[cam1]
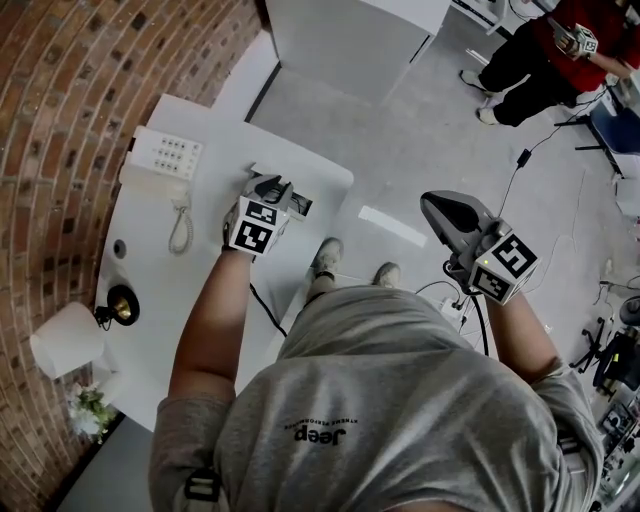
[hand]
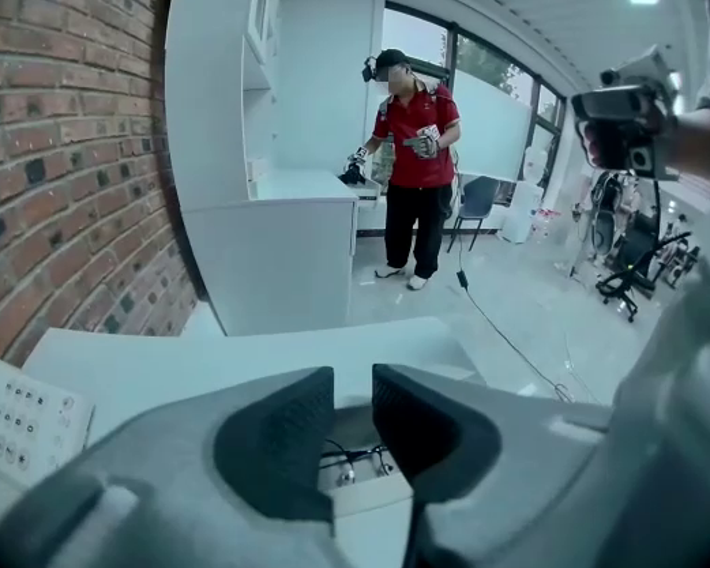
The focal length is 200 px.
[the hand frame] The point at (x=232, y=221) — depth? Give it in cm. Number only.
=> 61
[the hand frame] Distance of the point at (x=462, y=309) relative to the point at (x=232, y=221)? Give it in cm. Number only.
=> 145
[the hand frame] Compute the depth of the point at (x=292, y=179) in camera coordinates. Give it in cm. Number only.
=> 89
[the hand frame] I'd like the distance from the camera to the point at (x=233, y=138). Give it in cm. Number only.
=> 46
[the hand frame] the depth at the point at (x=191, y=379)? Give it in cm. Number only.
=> 16
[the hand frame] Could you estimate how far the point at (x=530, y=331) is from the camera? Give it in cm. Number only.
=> 119
